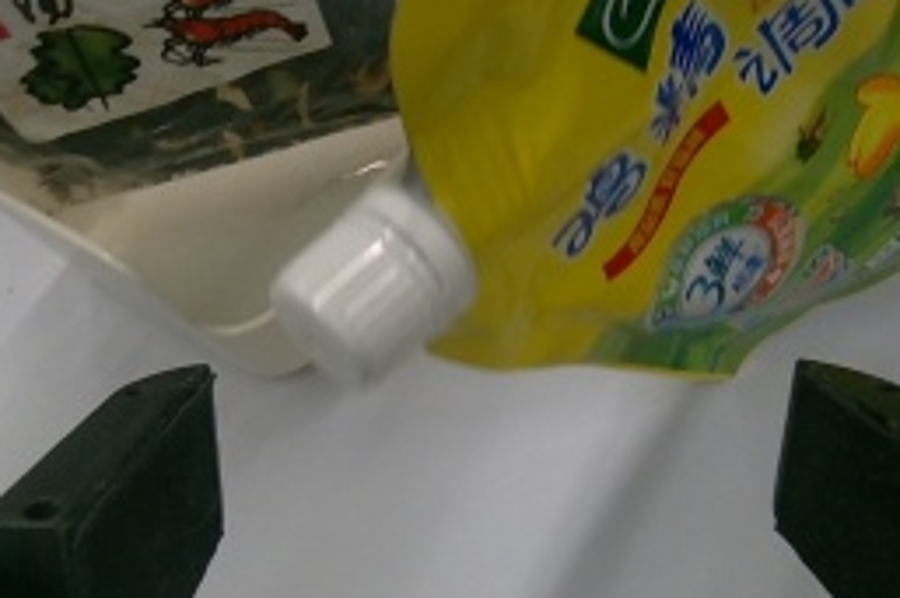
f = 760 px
The cap near (369, 285) and the pouch near (733, 124): which one is nearer to the camera?
The cap
Give me the width of the cap near (369, 285), please. Report lengths in inches.
0.9 inches
